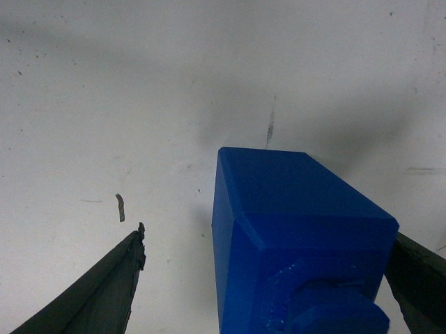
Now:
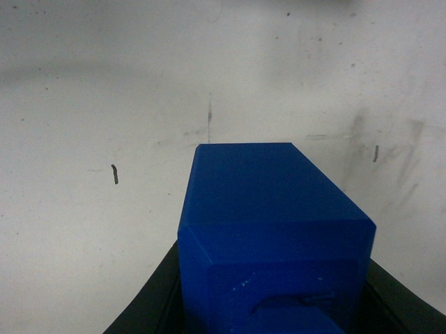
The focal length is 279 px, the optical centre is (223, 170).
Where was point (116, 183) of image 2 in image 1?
[122, 220]
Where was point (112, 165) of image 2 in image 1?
[117, 194]
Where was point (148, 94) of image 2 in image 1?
[180, 91]
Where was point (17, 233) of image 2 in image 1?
out of view
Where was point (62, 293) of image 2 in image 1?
out of view
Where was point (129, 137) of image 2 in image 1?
[146, 155]
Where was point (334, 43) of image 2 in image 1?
out of view
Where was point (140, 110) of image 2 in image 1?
[165, 115]
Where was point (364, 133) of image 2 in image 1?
out of view
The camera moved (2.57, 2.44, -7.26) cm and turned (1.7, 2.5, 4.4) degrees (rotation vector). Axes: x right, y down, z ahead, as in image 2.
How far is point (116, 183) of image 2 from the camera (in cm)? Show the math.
In image 1: (122, 220)
Lens distortion: small
With the camera's turn undone = (122, 220) rotated by (-1.7, -2.5, -4.4) degrees = (112, 238)
Disparity in y = 238 - 183 = 55 px
Pixels from centre = 238 - 170 = 68 px
Depth = (focal length · move down - pixels from centre · move ahead) / disparity = (279 · 2.44 - 68 · (-7.26)) / 55 = (680.76 - (-493.68)) / 55 = 1174.44 / 55 = 21.4 cm
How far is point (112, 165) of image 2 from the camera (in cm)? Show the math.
In image 1: (117, 194)
Lens distortion: small
With the camera's turn undone = (117, 194) rotated by (-1.7, -2.5, -4.4) degrees = (105, 212)
Disparity in y = 212 - 165 = 47 px
Pixels from centre = 212 - 170 = 42 px
Depth = (focal length · move down - pixels from centre · move ahead) / disparity = (279 · 2.44 - 42 · (-7.26)) / 47 = (680.76 - (-304.92)) / 47 = 985.68 / 47 = 21.0 cm
